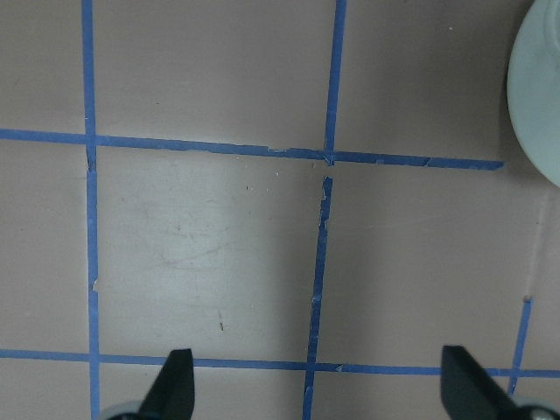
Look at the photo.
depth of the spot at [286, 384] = 46.4 centimetres
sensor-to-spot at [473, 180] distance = 42.5 centimetres
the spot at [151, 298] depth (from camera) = 43.6 centimetres
